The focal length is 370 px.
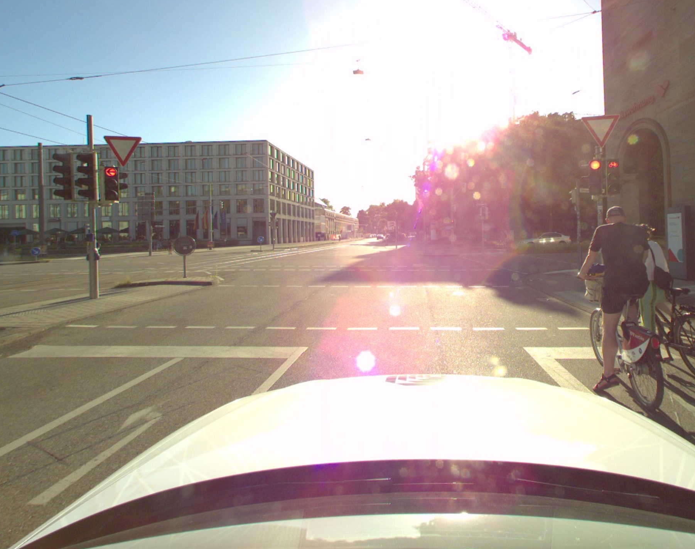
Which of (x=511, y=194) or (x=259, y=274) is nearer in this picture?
(x=259, y=274)

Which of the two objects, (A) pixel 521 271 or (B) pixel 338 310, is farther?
(A) pixel 521 271

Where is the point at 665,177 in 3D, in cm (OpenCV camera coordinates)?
(929, -274, 932)

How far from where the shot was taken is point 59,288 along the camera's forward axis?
551 inches

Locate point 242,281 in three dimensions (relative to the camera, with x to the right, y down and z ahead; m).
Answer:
(-3.39, 0.18, 13.40)

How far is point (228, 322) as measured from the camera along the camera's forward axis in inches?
290

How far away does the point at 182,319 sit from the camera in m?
7.73

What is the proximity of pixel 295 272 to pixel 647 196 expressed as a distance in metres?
13.9

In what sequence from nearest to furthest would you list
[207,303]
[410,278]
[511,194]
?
[207,303] → [410,278] → [511,194]

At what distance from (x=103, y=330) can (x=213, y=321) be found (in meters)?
1.66

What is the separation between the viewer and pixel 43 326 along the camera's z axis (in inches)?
294

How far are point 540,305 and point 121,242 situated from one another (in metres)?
92.9

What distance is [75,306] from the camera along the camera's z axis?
9405 millimetres

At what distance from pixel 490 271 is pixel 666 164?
704 cm

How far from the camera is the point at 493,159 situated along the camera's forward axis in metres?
39.7

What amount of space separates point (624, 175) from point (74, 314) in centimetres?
1596

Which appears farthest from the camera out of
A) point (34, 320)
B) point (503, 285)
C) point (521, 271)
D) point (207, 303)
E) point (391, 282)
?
point (521, 271)

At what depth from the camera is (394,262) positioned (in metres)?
19.9

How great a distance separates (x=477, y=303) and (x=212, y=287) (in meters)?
7.97

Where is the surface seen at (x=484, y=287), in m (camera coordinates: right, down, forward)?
(4.03, 0.40, 10.57)

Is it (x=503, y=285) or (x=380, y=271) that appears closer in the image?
(x=503, y=285)

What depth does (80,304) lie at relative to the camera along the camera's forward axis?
9607mm

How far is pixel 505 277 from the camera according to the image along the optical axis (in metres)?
12.7
